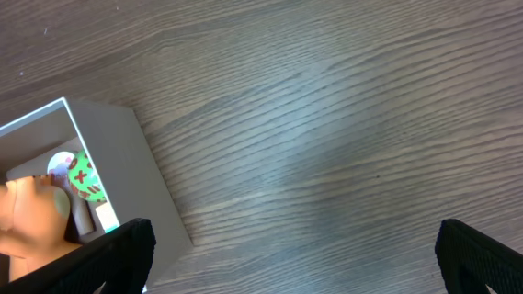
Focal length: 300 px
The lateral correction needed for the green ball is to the left.
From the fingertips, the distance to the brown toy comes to 13 inches.
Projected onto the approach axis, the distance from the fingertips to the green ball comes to 7 inches.
